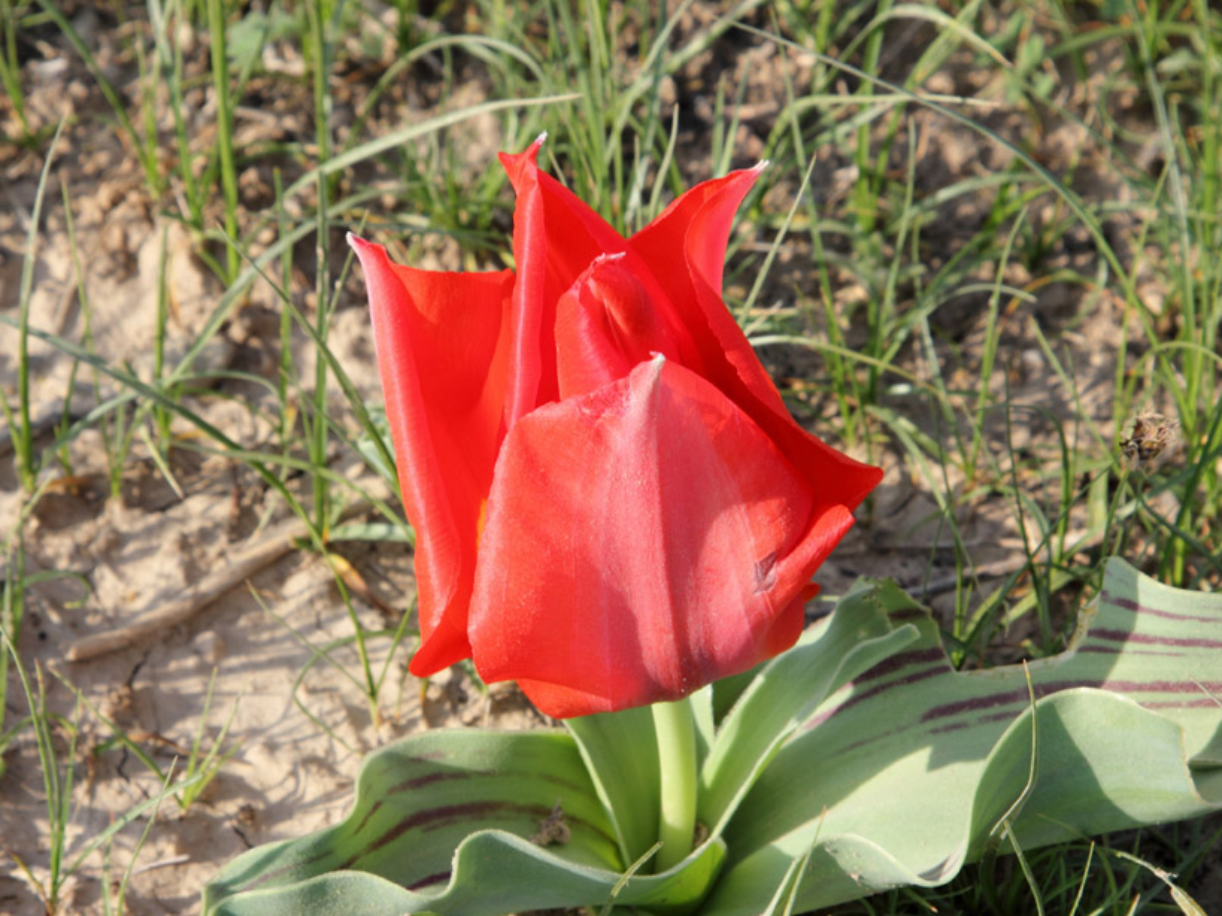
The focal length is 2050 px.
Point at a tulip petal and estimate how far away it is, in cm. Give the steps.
Pixel: (440, 422)
Opposite edges: (433, 272), (449, 661)
Apparent size = √((449 − 433)² + (661 − 272)²) = 389 px
Real size ≈ 6.9 cm
Depth = focal length × real size / apparent size = 2050 × 6.9 / 389 = 36.4 cm
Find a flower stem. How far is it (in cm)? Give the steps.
Pixel: (676, 780)
Opposite edges: (675, 700), (675, 864)
Apparent size = 864 − 700 = 164 px
Real size ≈ 3.4 cm
Depth = focal length × real size / apparent size = 2050 × 3.4 / 164 = 42.5 cm
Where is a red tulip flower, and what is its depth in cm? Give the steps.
Pixel: (597, 455)
Opposite edges: (505, 154), (687, 691)
Apparent size = √((687 − 505)² + (691 − 154)²) = 567 px
Real size ≈ 9.8 cm
Depth = focal length × real size / apparent size = 2050 × 9.8 / 567 = 35.4 cm
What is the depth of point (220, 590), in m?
0.54
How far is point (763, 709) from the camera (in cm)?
44.5
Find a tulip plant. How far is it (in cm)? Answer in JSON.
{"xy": [682, 658], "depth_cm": 36.3}
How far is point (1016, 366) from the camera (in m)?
0.59
